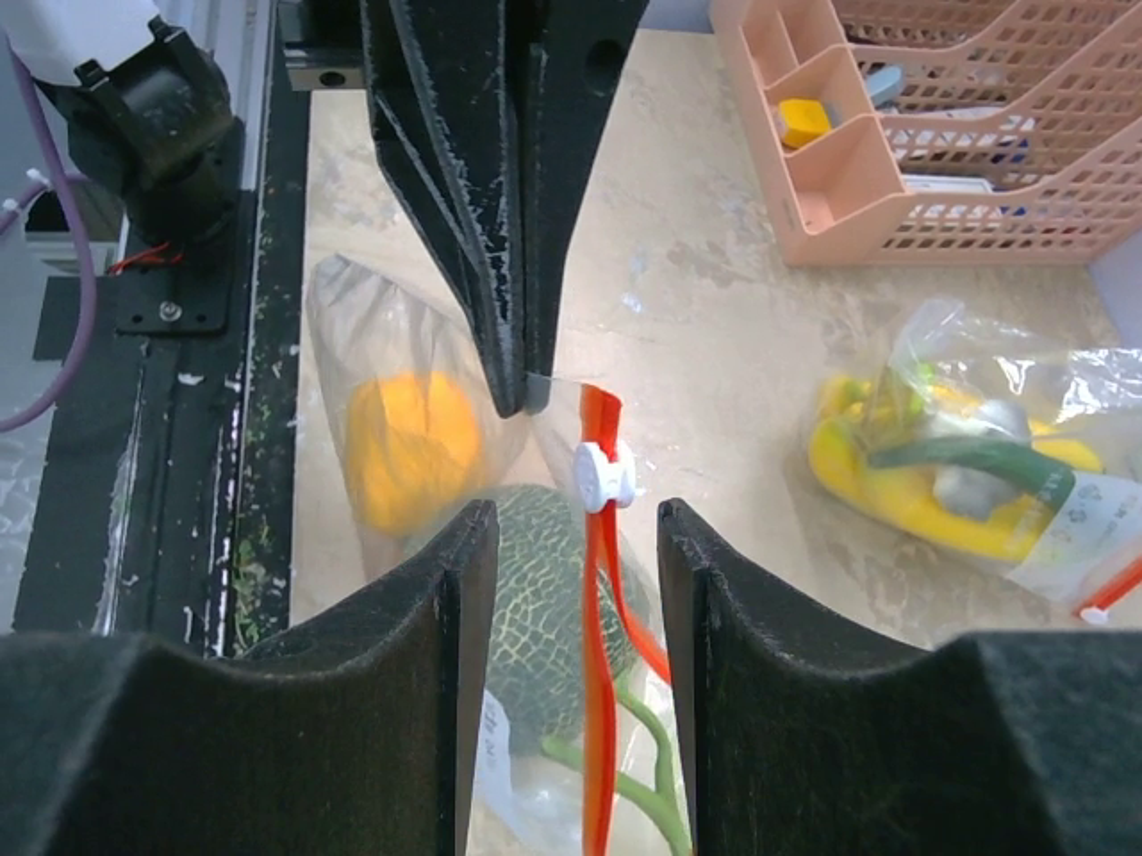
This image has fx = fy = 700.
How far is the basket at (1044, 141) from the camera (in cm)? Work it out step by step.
Real size ≈ 19.4 cm
Edges: (926, 49), (926, 263)
Size in the image = 263 − 49 = 214 px
Distance from the camera = focal length × real size / size in the image = 700 × 19.4 / 214 = 63.5 cm
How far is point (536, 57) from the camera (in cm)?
12.4
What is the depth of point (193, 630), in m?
0.41
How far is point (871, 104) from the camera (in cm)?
56.6
